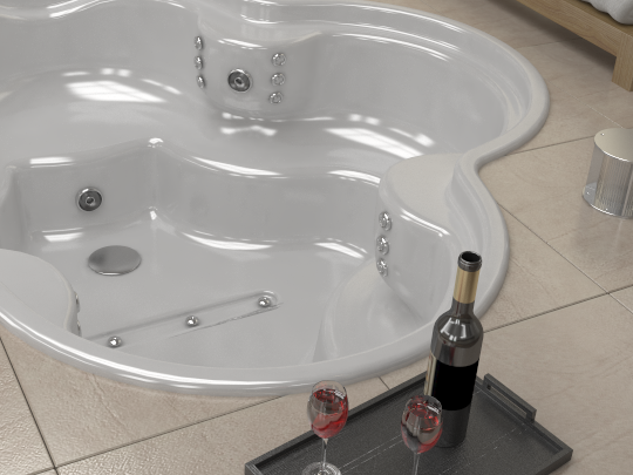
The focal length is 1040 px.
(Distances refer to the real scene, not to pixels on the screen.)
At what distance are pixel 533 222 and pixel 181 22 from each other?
148 cm

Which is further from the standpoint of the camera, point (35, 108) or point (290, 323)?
point (35, 108)

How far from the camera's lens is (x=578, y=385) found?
1.65m

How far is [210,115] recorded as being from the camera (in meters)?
3.13

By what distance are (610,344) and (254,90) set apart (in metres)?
1.49

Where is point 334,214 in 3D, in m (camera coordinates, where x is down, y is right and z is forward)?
(-0.07, 0.05, 3.05)

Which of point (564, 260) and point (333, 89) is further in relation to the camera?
point (333, 89)

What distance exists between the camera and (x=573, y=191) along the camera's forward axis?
7.14 feet

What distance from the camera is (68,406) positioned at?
5.08 feet

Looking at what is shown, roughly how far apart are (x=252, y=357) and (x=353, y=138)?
789mm

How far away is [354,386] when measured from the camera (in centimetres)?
162

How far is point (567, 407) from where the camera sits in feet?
5.27

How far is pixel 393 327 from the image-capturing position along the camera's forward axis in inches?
92.4

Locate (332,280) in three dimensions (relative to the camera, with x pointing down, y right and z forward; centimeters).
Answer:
(12, 5, 296)

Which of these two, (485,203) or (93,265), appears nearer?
(485,203)

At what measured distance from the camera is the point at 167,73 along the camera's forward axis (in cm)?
323

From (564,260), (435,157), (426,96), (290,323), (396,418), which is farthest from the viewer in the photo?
(426,96)

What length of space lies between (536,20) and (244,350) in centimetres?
129

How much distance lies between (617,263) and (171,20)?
170cm

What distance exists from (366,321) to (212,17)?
1.11m

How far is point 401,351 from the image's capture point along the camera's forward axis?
1.67m

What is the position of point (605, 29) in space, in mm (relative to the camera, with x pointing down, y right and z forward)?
(-541, 755, 2656)

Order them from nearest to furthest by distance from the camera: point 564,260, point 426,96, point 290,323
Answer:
1. point 564,260
2. point 290,323
3. point 426,96
